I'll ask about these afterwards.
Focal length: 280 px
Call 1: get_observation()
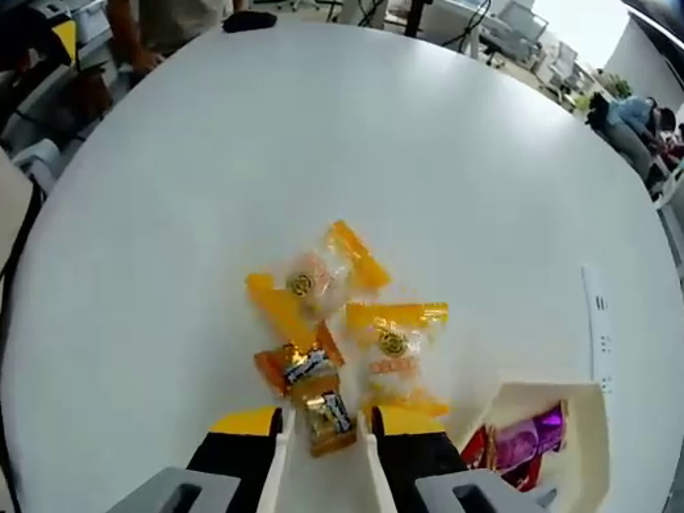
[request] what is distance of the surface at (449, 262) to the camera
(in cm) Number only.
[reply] 18.3
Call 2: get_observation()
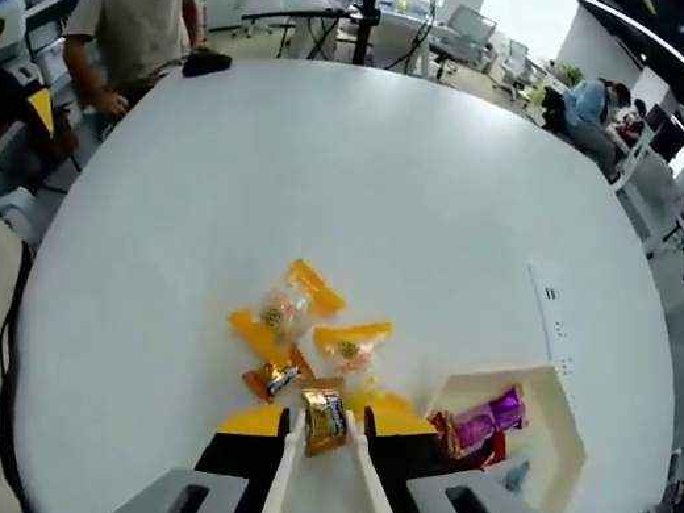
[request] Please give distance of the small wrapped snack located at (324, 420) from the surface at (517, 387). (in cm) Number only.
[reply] 16.6
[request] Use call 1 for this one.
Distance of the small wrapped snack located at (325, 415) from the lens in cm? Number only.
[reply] 11.8
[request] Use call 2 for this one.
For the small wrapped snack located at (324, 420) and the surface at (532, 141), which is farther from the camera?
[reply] surface at (532, 141)
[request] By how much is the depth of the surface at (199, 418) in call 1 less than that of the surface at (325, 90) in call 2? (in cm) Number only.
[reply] 27.1
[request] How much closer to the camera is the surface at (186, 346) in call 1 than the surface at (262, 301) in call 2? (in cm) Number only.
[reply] 6.2
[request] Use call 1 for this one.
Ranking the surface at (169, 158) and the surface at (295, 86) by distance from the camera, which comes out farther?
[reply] surface at (295, 86)
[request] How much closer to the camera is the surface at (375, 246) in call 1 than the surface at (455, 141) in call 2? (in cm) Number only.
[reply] 18.6
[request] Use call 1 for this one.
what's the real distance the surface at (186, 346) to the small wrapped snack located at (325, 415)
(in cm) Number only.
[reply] 8.8
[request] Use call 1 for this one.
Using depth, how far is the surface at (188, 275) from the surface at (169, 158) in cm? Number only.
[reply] 12.0
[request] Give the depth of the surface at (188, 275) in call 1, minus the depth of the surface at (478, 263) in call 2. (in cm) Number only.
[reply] -9.6
